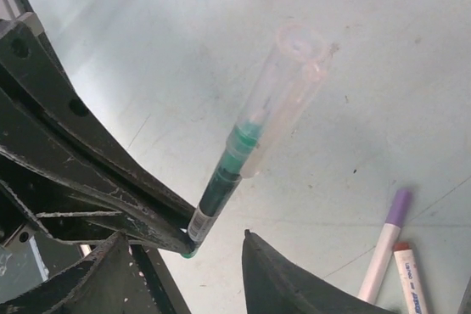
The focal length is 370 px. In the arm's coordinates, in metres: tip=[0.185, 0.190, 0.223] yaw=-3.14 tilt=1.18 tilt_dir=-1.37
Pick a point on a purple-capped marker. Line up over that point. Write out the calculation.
Purple-capped marker: at (401, 200)
Spot straight below the gripper: (197, 242)
Error right in the image ≈ 0.099 m
Error up in the image ≈ 0.051 m
Image right, in the arm's axes = (cos(yaw), sin(yaw)) = (cos(-3.14), sin(-3.14)) = (-1.000, -0.002)
Image up, in the arm's axes = (-sin(yaw), cos(yaw)) = (0.002, -1.000)
Move = error right · image right + error up · image up = 0.099 · (-1.000, -0.002) + 0.051 · (0.002, -1.000) = (-0.099, -0.051) m
Target = tip + move = (0.185, 0.190) + (-0.099, -0.051) = (0.086, 0.139) m
Length of the move = √((-0.099)² + (-0.051)²) = 0.111 m
Already lined up (within 0.02 m)? 0.111 ≥ 0.02, so no
